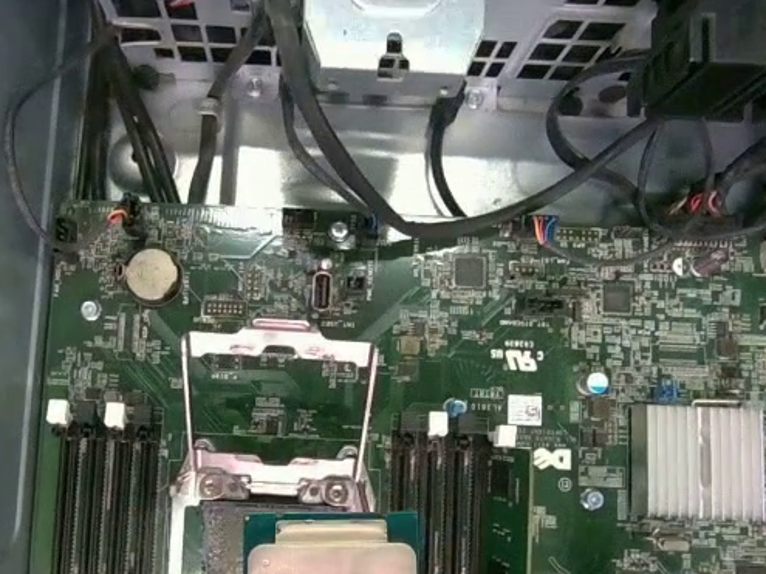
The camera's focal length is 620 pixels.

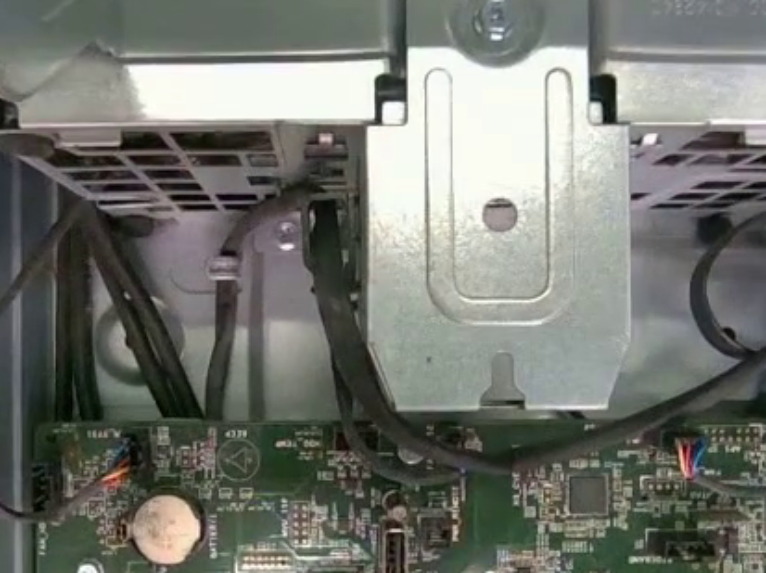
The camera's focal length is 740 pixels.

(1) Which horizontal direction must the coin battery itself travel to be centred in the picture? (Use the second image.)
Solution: Right
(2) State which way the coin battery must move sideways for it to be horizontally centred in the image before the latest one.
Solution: Right
